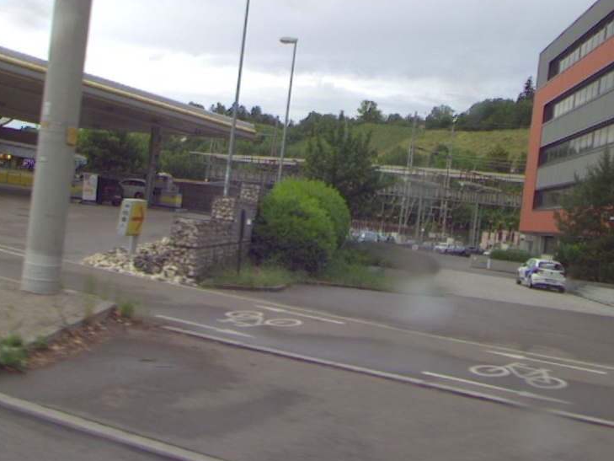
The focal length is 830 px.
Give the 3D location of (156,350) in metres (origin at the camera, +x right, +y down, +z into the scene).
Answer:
(-1.58, 1.20, 8.58)

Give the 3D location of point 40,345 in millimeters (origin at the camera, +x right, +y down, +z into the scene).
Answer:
(-2496, 1030, 7624)

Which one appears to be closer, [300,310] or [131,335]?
[131,335]

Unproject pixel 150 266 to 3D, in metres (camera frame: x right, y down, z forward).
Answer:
(-2.82, 0.63, 14.81)

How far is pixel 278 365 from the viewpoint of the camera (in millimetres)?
8477

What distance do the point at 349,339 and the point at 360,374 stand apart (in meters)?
2.09

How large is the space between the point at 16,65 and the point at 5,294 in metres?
26.5

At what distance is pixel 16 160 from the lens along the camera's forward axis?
63466 millimetres

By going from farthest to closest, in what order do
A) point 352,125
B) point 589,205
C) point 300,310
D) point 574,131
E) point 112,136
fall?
point 574,131 > point 112,136 > point 352,125 > point 589,205 > point 300,310

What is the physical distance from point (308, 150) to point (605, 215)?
1954cm

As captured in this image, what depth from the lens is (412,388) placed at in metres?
8.10

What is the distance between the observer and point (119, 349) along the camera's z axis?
835 centimetres

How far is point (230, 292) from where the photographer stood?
14.8m

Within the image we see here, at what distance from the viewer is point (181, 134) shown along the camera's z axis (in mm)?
55160

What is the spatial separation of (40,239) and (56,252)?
235mm

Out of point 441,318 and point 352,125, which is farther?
point 352,125

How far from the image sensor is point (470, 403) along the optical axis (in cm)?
780

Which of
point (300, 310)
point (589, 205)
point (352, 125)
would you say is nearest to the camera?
point (300, 310)

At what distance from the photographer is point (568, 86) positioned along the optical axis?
72.2 meters

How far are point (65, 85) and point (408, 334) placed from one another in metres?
5.57

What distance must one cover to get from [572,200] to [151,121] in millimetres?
23957

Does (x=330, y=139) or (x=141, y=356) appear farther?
(x=330, y=139)

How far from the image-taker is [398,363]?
924 centimetres
